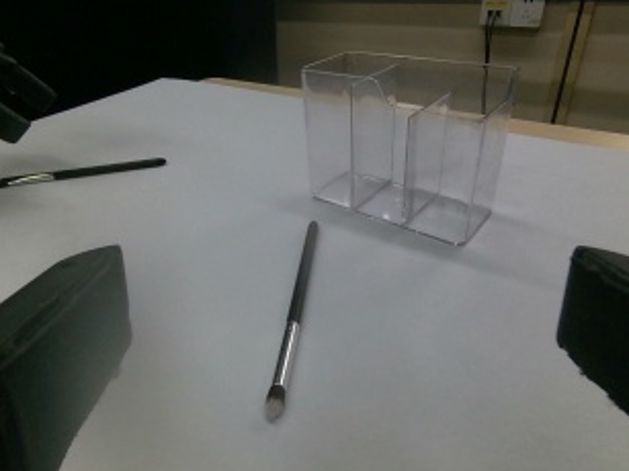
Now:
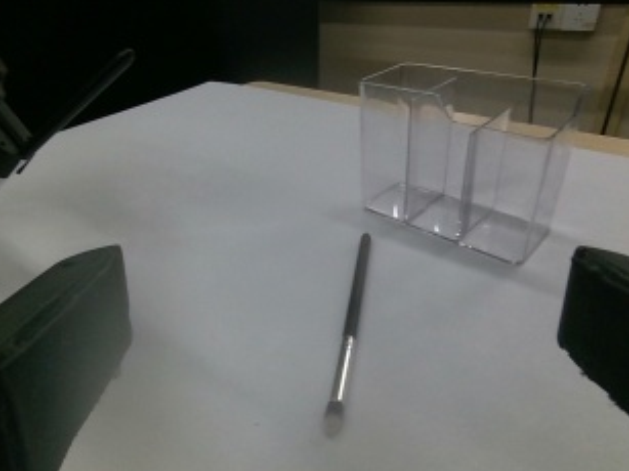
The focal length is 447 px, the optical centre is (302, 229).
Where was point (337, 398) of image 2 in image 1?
[278, 382]
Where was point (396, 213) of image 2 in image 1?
[346, 202]
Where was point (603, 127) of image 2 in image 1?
[552, 118]
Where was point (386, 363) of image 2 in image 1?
[330, 347]
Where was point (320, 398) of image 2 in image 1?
[263, 383]
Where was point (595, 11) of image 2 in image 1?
[540, 8]
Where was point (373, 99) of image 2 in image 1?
[315, 86]
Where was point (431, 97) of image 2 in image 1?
[370, 82]
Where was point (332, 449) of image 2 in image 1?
[275, 434]
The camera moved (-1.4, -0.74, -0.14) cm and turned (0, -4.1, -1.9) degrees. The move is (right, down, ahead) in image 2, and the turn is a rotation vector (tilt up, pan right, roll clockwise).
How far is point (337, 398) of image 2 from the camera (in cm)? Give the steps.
Same point in image 1: (278, 382)
Lens distortion: small
Without the rotation = (278, 382) rotated by (0, 4.1, 1.9) degrees = (305, 381)
Shift in x = 305 - 337 = -32 px
Pixels from centre = 305 - 302 = 3 px
Depth = (focal length * move right - pixels from centre * move ahead) / shift = (447 * (-1.4) - 3 * (-0.14)) / (-32) = (-625.8 - (-0.42)) / (-32) = -625.38 / (-32) = 19.5 cm
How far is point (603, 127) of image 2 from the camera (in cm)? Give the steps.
Same point in image 1: (552, 118)
Lens distortion: small
Without the rotation = (552, 118) rotated by (0, 4.1, 1.9) degrees = (600, 122)
Shift in y = 122 - 127 = -5 px, too small to triangulate
Depth ≈ 134.1 cm
